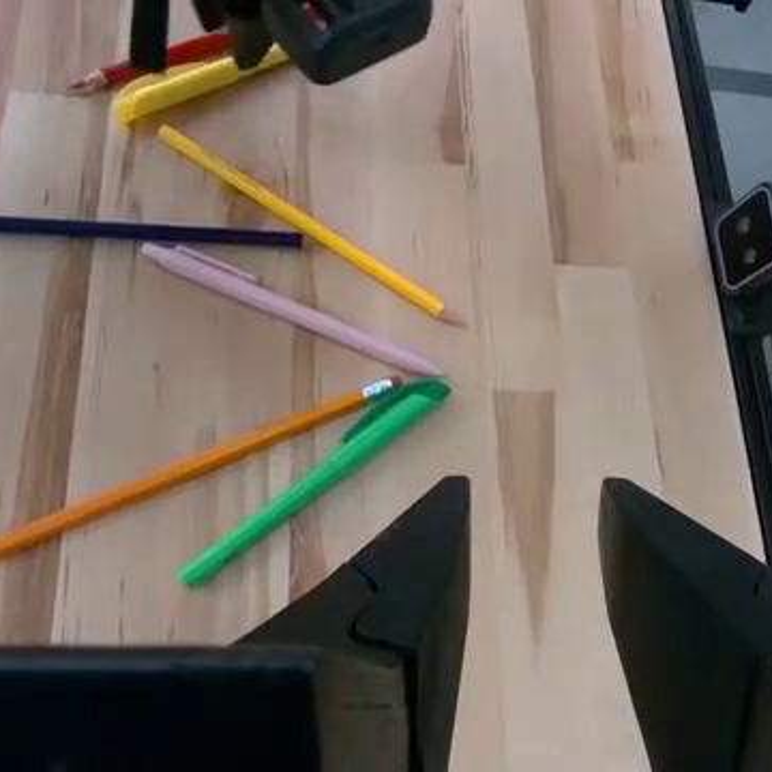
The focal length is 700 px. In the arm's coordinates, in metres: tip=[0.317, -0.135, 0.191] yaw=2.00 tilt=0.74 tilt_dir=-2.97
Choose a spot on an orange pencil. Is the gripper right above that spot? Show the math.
Orange pencil: pixel (76, 515)
Where the gripper would land: (397, 601)
Error right in the image ≈ -0.132 m
Error up in the image ≈ 0.029 m
Image right, in the arm's axes = (cos(yaw), sin(yaw)) = (cos(2.00), sin(2.00)) = (-0.416, 0.909)
Image up, in the arm's axes = (-sin(yaw), cos(yaw)) = (-0.909, -0.416)
Move = error right × image right + error up × image up = -0.132 × (-0.416, 0.909) + 0.029 × (-0.909, -0.416) = (0.029, -0.132) m
Target = tip + move = (0.317, -0.135) + (0.029, -0.132) = (0.346, -0.267) m
Distance to move = √(0.029² + (-0.132)²) = 0.135 m
Lined up (within 0.02 m)? 0.135 ≥ 0.02, so no
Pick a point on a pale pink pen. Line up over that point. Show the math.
Pale pink pen: pixel (181, 260)
Where the gripper would land: (397, 601)
Error right in the image ≈ -0.108 m
Error up in the image ≈ 0.147 m
Image right, in the arm's axes = (cos(yaw), sin(yaw)) = (cos(2.00), sin(2.00)) = (-0.416, 0.909)
Image up, in the arm's axes = (-sin(yaw), cos(yaw)) = (-0.909, -0.416)
Move = error right × image right + error up × image up = -0.108 × (-0.416, 0.909) + 0.147 × (-0.909, -0.416) = (-0.089, -0.159) m
Target = tip + move = (0.317, -0.135) + (-0.089, -0.159) = (0.228, -0.294) m
Distance to move = √((-0.089)² + (-0.159)²) = 0.182 m
Lined up to begin with (within 0.02 m)? 0.182 ≥ 0.02, so no
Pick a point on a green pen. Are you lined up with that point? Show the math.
Green pen: pixel (408, 404)
Where the gripper would land: (397, 601)
Error right in the image ≈ 0.000 m
Error up in the image ≈ 0.085 m
Image right, in the arm's axes = (cos(yaw), sin(yaw)) = (cos(2.00), sin(2.00)) = (-0.416, 0.909)
Image up, in the arm's axes = (-sin(yaw), cos(yaw)) = (-0.909, -0.416)
Move = error right × image right + error up × image up = 0.000 × (-0.416, 0.909) + 0.085 × (-0.909, -0.416) = (-0.077, -0.035) m
Target = tip + move = (0.317, -0.135) + (-0.077, -0.035) = (0.240, -0.170) m
Distance to move = √((-0.077)² + (-0.035)²) = 0.085 m
Lined up (within 0.02 m)? 0.085 ≥ 0.02, so no
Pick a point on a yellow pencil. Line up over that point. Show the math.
Yellow pencil: pixel (170, 136)
Where the gripper would land: (397, 601)
Error right in the image ≈ -0.122 m
Error up in the image ≈ 0.214 m
Image right, in the arm's axes = (cos(yaw), sin(yaw)) = (cos(2.00), sin(2.00)) = (-0.416, 0.909)
Image up, in the arm's axes = (-sin(yaw), cos(yaw)) = (-0.909, -0.416)
Move = error right × image right + error up × image up = -0.122 × (-0.416, 0.909) + 0.214 × (-0.909, -0.416) = (-0.144, -0.200) m
Target = tip + move = (0.317, -0.135) + (-0.144, -0.200) = (0.173, -0.335) m
Distance to move = √((-0.144)² + (-0.200)²) = 0.246 m
Lined up to begin with (within 0.02 m)? 0.246 ≥ 0.02, so no
